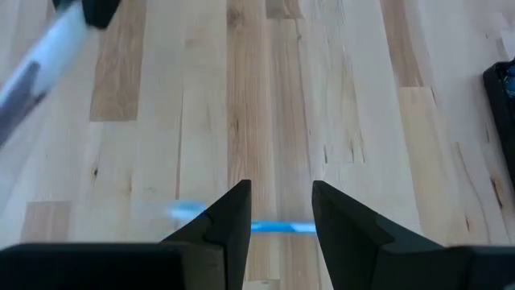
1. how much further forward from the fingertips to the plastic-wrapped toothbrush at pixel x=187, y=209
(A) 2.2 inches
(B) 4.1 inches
(B)
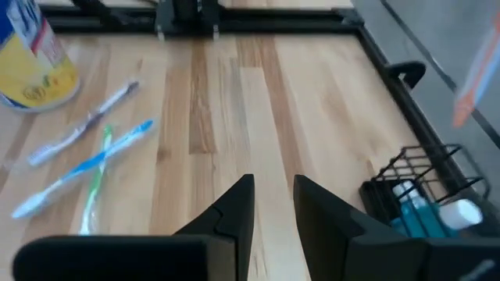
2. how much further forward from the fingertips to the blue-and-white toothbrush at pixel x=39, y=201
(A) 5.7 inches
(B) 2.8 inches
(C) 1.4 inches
(A)
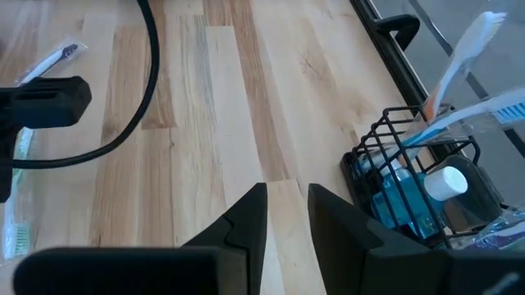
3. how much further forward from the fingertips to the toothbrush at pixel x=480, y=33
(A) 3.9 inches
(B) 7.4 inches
(A)
